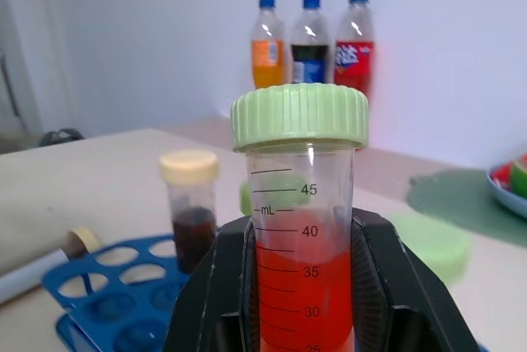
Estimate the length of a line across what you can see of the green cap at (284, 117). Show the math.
Real size ≈ 3.0 cm
Opposite edges: (232, 119), (368, 114)
Size in the image = √((368 − 232)² + (119 − 114)²) = 136 px
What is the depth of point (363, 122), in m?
0.08
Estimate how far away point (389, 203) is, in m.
0.46
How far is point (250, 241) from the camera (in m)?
0.09
